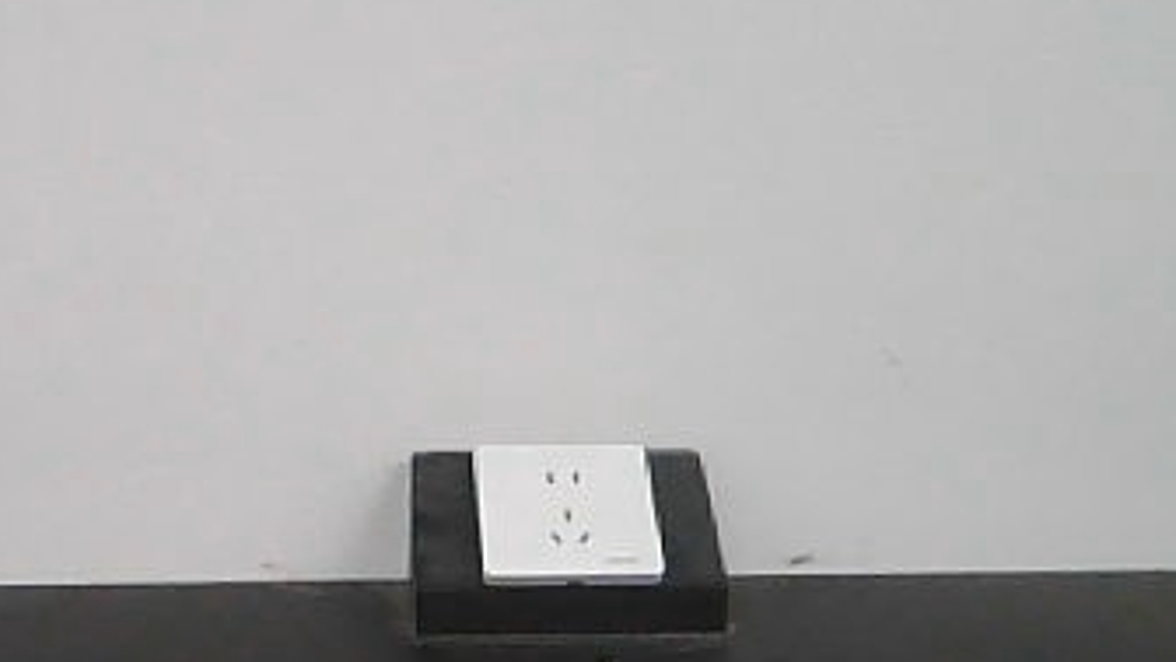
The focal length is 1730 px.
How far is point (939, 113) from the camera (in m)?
0.837
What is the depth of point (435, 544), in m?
0.815
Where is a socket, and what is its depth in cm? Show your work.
Position in the image: (572, 541)
Opposite edges: (478, 515), (653, 511)
Span in the image = sqrt((653 - 478)^2 + (515 - 511)^2) = 175 px
Actual span ≈ 8.4 cm
Depth = focal length * actual span / span in the image = 1730 * 8.4 / 175 = 83.0 cm
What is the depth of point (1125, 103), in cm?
84.0
